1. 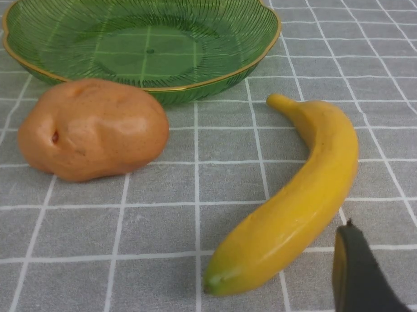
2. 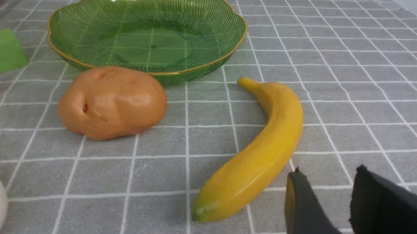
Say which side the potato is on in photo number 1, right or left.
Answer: left
